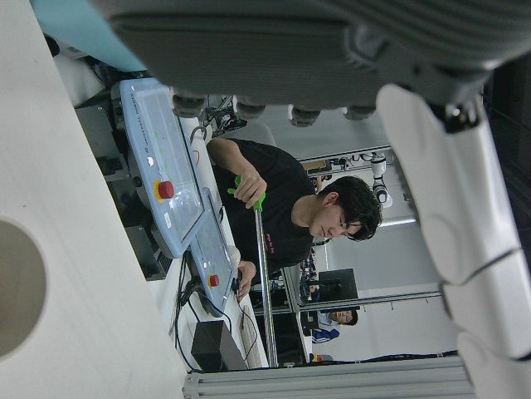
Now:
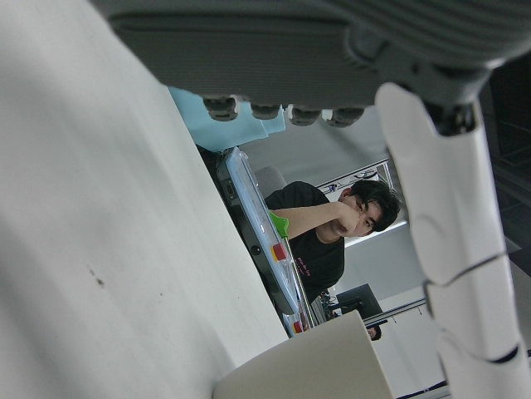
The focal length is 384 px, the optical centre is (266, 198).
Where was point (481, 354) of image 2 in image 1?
moved
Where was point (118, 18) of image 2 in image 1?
on the gripper
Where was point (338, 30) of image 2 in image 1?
on the gripper
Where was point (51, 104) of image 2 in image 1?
out of view
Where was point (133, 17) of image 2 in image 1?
on the gripper
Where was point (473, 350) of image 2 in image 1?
moved
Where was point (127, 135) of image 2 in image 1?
out of view
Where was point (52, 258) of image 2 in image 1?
out of view
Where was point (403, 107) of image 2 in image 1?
on the gripper
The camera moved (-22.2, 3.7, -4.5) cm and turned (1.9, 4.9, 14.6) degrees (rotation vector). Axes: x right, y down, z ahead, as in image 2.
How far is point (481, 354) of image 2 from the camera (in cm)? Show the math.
Same point in image 1: it moved, so can't triangulate
Depth ~ 9.0 cm
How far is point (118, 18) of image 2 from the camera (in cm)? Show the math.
Same point in image 1: it moves with the camera, so can't triangulate
Depth ~ 7.5 cm
